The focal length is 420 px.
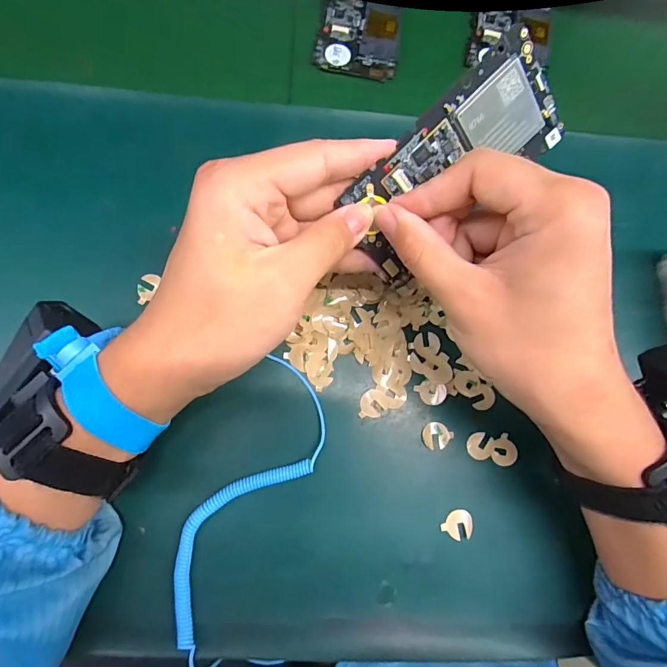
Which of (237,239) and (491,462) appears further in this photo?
(491,462)

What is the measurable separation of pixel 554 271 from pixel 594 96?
38.8 cm

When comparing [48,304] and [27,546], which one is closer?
[27,546]

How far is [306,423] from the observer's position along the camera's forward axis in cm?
27.0

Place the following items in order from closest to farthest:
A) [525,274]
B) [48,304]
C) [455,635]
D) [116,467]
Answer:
[525,274] < [116,467] < [48,304] < [455,635]

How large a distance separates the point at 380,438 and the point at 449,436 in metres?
0.045

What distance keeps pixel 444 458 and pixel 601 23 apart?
50.0 cm

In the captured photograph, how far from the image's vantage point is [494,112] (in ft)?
0.710

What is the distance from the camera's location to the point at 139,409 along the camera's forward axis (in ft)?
0.627

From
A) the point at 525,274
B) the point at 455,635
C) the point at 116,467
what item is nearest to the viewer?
the point at 525,274

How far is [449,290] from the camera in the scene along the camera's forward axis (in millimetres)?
197

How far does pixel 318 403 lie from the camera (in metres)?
0.273

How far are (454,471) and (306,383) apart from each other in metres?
0.111

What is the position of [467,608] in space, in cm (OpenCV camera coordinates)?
(8.2, 16.8, 25.8)

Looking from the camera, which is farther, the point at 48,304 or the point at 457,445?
the point at 457,445

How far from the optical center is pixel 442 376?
0.924 ft

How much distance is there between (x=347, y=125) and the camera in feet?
1.054

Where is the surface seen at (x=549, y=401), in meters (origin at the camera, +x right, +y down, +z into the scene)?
(0.096, 0.030, 0.188)

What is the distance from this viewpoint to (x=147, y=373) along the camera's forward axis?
0.610ft

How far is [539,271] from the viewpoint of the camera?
0.174 meters

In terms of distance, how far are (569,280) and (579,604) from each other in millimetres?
218

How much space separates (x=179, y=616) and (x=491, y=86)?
12.86 inches

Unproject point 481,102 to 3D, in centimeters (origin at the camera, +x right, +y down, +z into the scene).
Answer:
(7.4, -11.5, 21.2)
